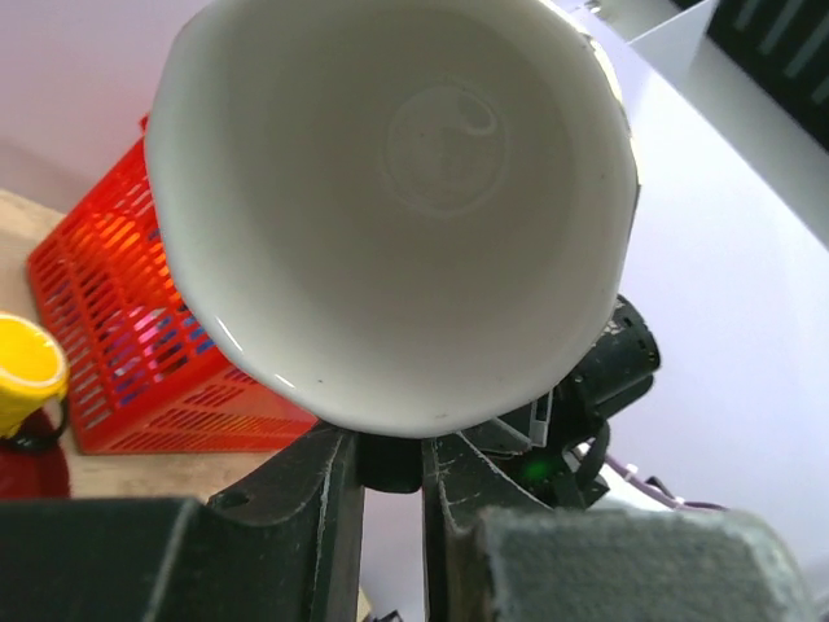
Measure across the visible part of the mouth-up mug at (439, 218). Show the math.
Actual size ≈ 8.2 cm
Opposite edges: (159, 218), (631, 218)
Size in the image = 631 − 159 = 472 px
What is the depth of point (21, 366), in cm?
38.5
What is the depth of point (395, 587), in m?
0.862
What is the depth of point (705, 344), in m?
0.791
